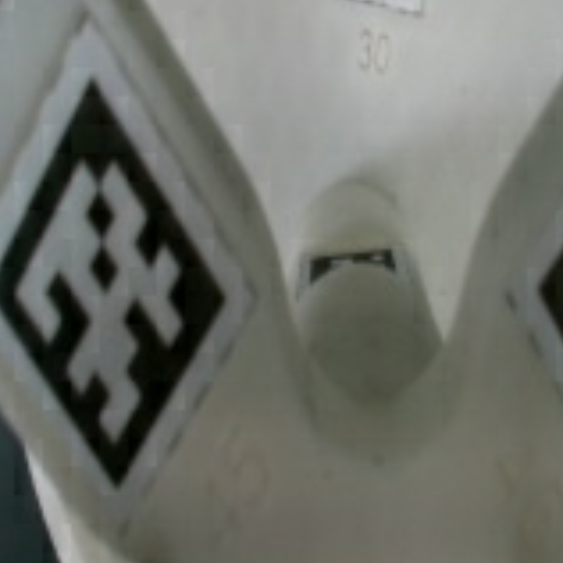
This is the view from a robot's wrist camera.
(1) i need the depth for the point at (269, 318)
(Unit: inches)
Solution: 2.5 inches
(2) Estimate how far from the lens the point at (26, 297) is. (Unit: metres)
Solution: 0.064 metres
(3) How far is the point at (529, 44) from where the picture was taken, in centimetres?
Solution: 15.7 centimetres
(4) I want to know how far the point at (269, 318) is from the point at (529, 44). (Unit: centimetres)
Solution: 12.5 centimetres
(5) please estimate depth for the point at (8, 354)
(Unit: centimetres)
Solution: 6.5 centimetres
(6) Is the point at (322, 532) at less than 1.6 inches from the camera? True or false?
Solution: false
